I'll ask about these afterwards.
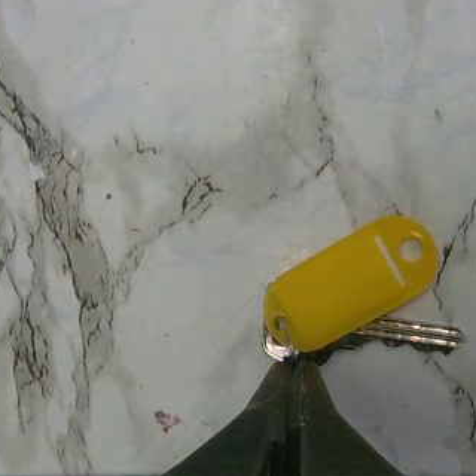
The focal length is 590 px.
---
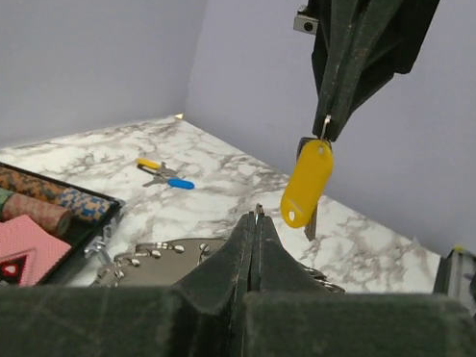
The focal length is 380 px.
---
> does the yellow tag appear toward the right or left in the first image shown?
right
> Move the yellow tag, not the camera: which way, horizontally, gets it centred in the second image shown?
left
